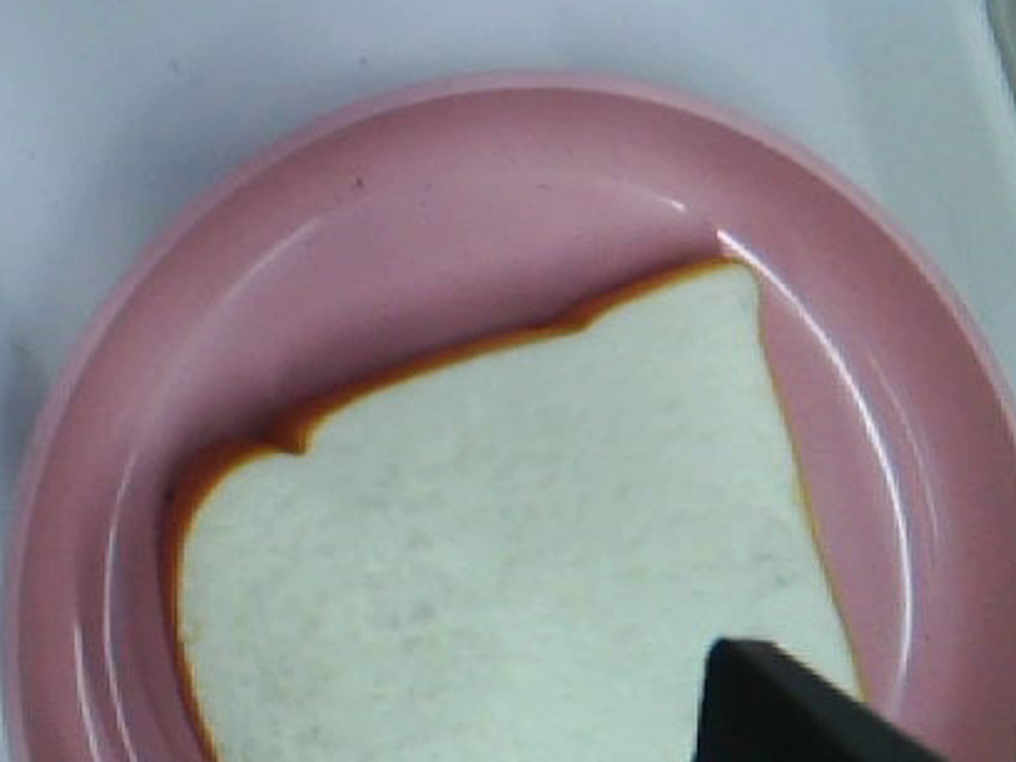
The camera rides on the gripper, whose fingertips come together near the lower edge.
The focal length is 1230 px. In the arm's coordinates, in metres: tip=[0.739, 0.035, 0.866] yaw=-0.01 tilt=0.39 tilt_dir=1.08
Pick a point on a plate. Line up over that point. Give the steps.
Plate: pixel (446, 212)
Spot straight below the gripper: (203, 564)
Offset right in the image ≈ 0.050 m
Offset up in the image ≈ 0.071 m
Image right, in the arm's axes = (cos(yaw), sin(yaw)) = (cos(-0.01), sin(-0.01)) = (1.000, -0.010)
Image up, in the arm's axes = (-sin(yaw), cos(yaw)) = (0.010, 1.000)
Move = offset right * image right + offset up * image up = 0.050 * (1.000, -0.010) + 0.071 * (0.010, 1.000) = (0.051, 0.070) m
Target = tip + move = (0.739, 0.035) + (0.051, 0.070) = (0.790, 0.105) m
Distance to move = sqrt(0.051^2 + 0.070^2) = 0.087 m
Lined up before moving (within 0.02 m)? 0.087 >= 0.02, so no
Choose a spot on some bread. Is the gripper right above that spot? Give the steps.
Bread: pixel (459, 588)
Spot straight below the gripper: (203, 564)
Offset right in the image ≈ 0.048 m
Offset up in the image ≈ -0.005 m
Image right, in the arm's axes = (cos(yaw), sin(yaw)) = (cos(-0.01), sin(-0.01)) = (1.000, -0.010)
Image up, in the arm's axes = (-sin(yaw), cos(yaw)) = (0.010, 1.000)
Move = offset right * image right + offset up * image up = 0.048 * (1.000, -0.010) + (-0.005) * (0.010, 1.000) = (0.048, -0.005) m
Target = tip + move = (0.739, 0.035) + (0.048, -0.005) = (0.787, 0.030) m
Distance to move = sqrt(0.048^2 + (-0.005)^2) = 0.048 m
Lined up (within 0.02 m)? 0.048 >= 0.02, so no
